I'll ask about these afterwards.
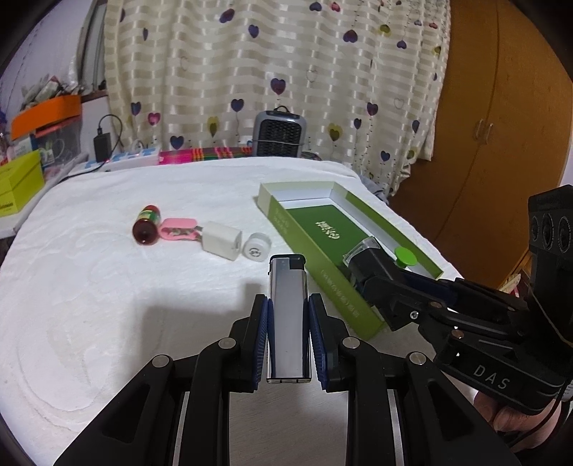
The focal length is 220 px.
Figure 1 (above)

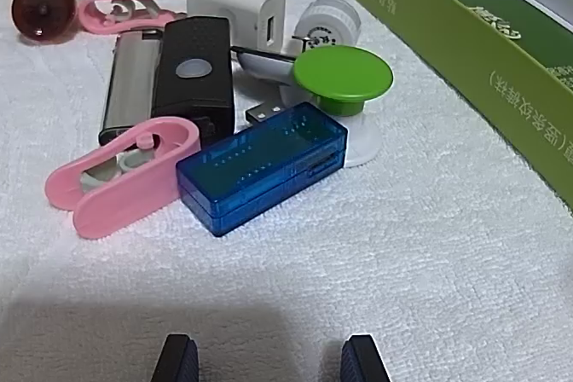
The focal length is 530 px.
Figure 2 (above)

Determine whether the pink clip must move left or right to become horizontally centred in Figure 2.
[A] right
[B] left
[A]
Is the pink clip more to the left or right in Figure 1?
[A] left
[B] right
[A]
